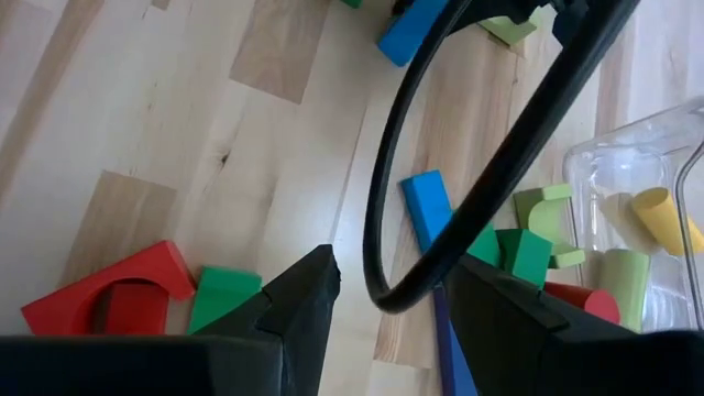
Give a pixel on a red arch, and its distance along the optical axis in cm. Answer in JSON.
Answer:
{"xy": [105, 297], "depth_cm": 16.9}

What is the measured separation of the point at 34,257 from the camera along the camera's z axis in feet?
0.561

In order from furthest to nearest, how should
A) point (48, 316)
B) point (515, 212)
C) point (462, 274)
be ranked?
point (515, 212), point (48, 316), point (462, 274)

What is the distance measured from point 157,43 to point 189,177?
0.080 m

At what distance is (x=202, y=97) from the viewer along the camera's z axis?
0.682ft

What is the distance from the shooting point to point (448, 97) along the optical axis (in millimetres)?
271

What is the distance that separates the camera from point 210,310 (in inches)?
6.98

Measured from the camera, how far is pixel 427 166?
0.844ft

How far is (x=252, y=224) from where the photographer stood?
20.9 centimetres

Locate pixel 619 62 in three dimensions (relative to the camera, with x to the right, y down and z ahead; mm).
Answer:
(264, -139, 353)

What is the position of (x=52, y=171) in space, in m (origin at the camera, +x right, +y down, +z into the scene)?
(-0.155, -0.015, 0.178)

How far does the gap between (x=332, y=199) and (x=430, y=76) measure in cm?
12.4

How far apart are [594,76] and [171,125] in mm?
367

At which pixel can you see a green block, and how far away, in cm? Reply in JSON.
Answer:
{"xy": [226, 297], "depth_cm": 17.7}

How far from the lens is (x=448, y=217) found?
0.241 metres

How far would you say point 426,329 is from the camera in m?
0.241

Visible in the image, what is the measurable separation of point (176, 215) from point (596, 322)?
19.6 centimetres

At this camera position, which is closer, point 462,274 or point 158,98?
point 462,274

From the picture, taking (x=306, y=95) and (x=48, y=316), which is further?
(x=306, y=95)
